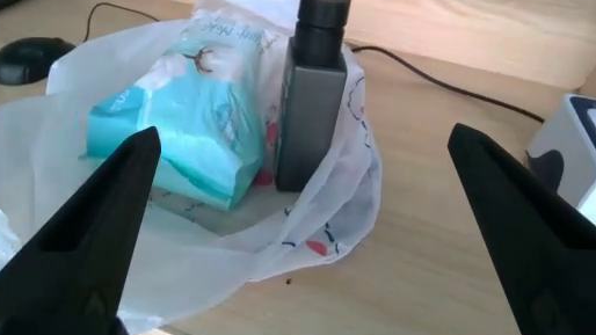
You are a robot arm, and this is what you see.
Checking: how far is the dark pump bottle near (x=312, y=88) from the teal tissue pack near (x=183, y=129) in centimeters? No need to be exact. Answer in a sentence.
The estimated distance from the teal tissue pack near (x=183, y=129) to the dark pump bottle near (x=312, y=88) is 8 centimeters.
The spot at pixel (x=559, y=11) or the teal tissue pack near (x=183, y=129): which one is farther away from the camera? Answer in a sentence.
Between the spot at pixel (x=559, y=11) and the teal tissue pack near (x=183, y=129), the one lying at greater depth is the spot at pixel (x=559, y=11).
From this vantage point, how far off is the spot at pixel (x=291, y=96) in centimeters? No need to be exact. Answer in a sentence.
The spot at pixel (x=291, y=96) is at a depth of 23 centimeters.
camera to the spot at pixel (x=162, y=242) distance pls
Report lengths in centimeters. No need to be exact. Answer in a sentence.
The photo places the spot at pixel (x=162, y=242) at a depth of 20 centimeters.
Report the depth value at the dark pump bottle near (x=312, y=88). Report lengths in centimeters. No need to be exact. Answer in a sentence.
The camera's distance to the dark pump bottle near (x=312, y=88) comes out to 22 centimeters.
Quick one: depth of the spot at pixel (x=373, y=334) in centimeters? No need to be exact. Answer in a sentence.
The photo places the spot at pixel (x=373, y=334) at a depth of 22 centimeters.
